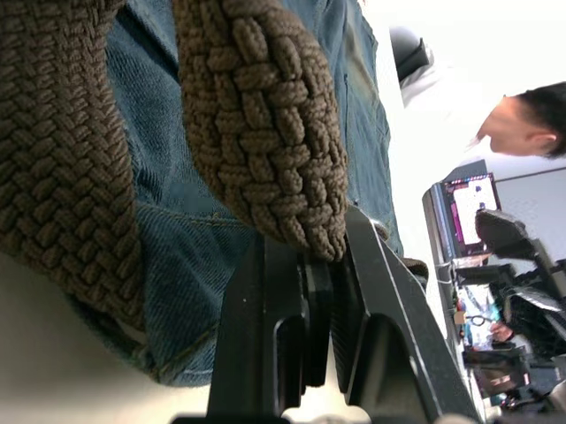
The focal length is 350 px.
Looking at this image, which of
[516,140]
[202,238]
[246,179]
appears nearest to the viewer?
[246,179]

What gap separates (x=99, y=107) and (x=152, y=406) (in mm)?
84

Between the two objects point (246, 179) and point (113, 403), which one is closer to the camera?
point (246, 179)

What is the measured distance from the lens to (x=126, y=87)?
109mm

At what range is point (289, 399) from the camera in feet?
0.206

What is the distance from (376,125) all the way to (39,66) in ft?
1.399

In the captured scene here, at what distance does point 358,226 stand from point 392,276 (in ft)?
0.045

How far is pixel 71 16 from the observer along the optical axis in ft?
0.309

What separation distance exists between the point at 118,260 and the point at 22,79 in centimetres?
4.9

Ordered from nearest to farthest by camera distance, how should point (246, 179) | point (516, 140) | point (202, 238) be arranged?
point (246, 179) < point (202, 238) < point (516, 140)

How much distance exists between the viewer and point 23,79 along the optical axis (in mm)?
84

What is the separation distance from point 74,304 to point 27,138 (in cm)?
4.1

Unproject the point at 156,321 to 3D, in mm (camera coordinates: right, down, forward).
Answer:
(-32, 28, 90)

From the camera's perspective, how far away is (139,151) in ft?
0.345

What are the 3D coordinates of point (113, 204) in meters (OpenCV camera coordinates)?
(-0.042, -0.002, 0.088)

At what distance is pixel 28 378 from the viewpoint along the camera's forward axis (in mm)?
81

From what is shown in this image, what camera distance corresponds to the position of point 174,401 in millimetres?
102

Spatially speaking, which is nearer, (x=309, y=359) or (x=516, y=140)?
(x=309, y=359)

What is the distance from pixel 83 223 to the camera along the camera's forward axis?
3.25 inches

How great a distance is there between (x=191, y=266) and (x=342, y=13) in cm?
35.8

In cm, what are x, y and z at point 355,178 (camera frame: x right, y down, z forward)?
(7.3, -3.3, 34.7)

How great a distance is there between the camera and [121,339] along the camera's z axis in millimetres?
91

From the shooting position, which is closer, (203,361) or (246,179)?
(246,179)
